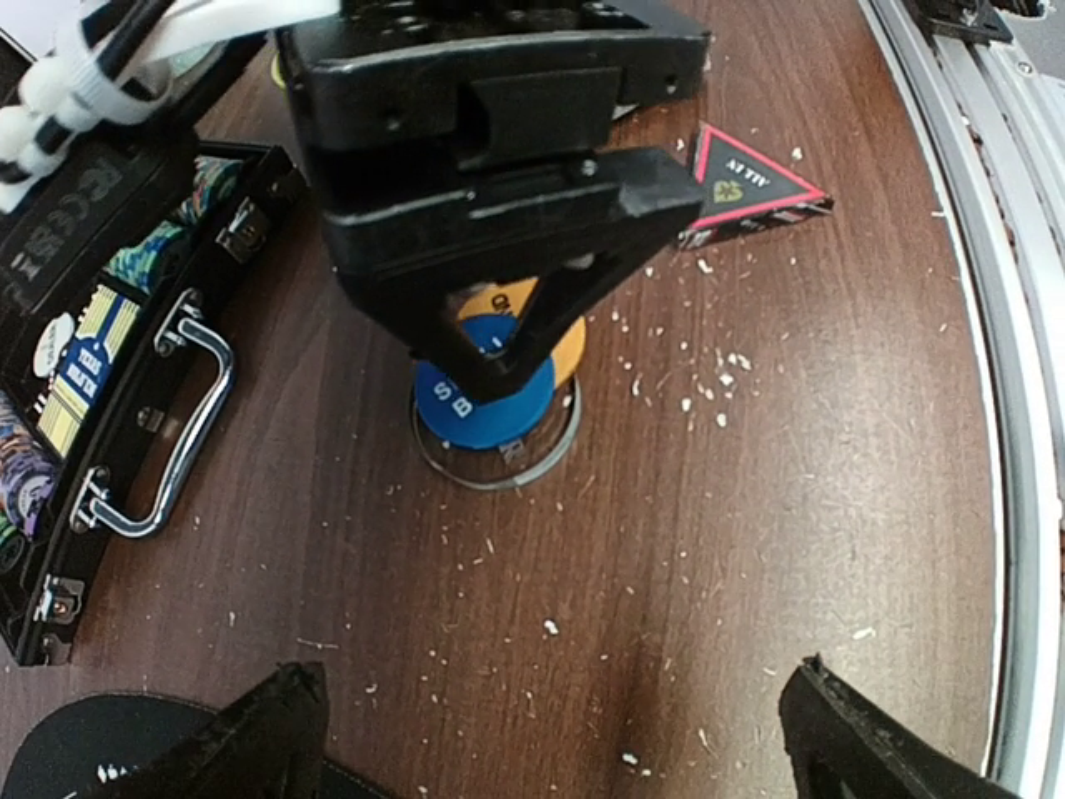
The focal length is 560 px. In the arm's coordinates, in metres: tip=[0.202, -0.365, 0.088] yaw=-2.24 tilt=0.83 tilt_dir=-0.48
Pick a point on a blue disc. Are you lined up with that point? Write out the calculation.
Blue disc: at (471, 425)
Spot straight below the gripper: (604, 671)
Offset right in the picture ≈ -0.039 m
Offset up in the picture ≈ 0.078 m
Picture right, in the arm's axes = (cos(yaw), sin(yaw)) = (cos(-2.24), sin(-2.24)) = (-0.620, -0.784)
Picture up, in the arm's axes = (-sin(yaw), cos(yaw)) = (0.784, -0.620)
Move = offset right × picture right + offset up × picture up = -0.039 × (-0.620, -0.784) + 0.078 × (0.784, -0.620) = (0.085, -0.018) m
Goal = tip + move = (0.202, -0.365) + (0.085, -0.018) = (0.287, -0.383) m
Length of the move = √(0.085² + (-0.018)²) = 0.087 m
Lined up (within 0.02 m)? 0.087 ≥ 0.02, so no
